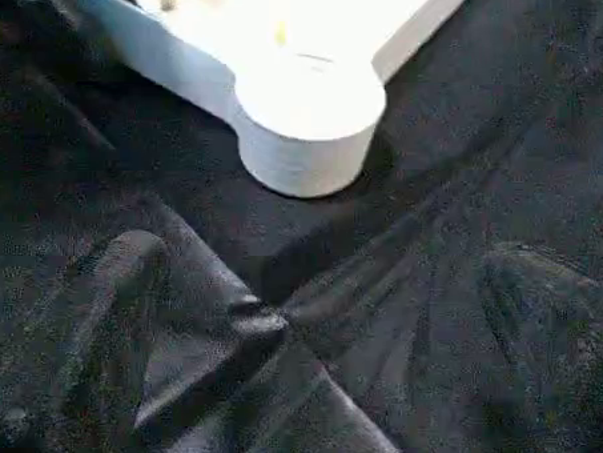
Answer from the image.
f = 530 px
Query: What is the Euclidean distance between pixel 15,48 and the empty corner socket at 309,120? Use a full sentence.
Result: Measured point to point, pixel 15,48 and the empty corner socket at 309,120 are 0.180 m apart.
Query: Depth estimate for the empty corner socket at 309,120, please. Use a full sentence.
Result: Seen from the camera, the empty corner socket at 309,120 lies at a depth of 0.204 m.
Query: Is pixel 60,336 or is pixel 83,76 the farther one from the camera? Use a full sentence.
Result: Between pixel 60,336 and pixel 83,76, the more distant from the lens is pixel 83,76.
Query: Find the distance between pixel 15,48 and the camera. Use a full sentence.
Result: Seen from the camera, pixel 15,48 lies at a depth of 0.275 m.
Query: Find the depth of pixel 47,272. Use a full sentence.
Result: The camera sees pixel 47,272 at a depth of 0.196 m.
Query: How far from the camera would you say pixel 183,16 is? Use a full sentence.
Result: The camera's distance to pixel 183,16 comes out to 0.300 m.
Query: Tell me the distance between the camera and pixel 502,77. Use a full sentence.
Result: Pixel 502,77 is at a depth of 0.314 m.
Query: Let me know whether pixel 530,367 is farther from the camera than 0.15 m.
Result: nope
